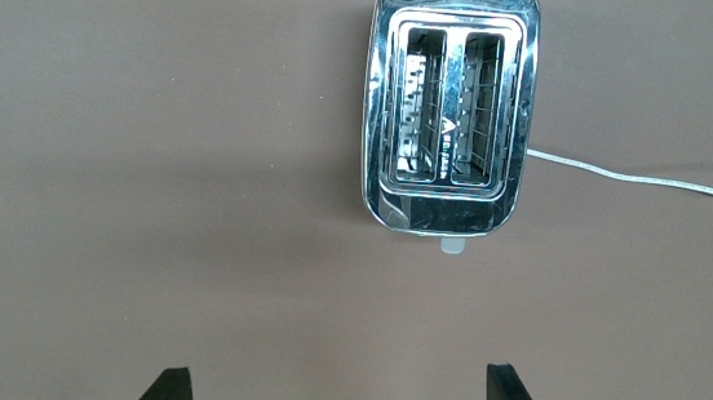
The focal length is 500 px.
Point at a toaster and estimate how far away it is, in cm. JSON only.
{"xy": [454, 120], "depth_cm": 46.6}
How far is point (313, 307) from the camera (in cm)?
69.1
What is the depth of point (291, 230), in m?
0.670
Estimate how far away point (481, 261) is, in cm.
67.6
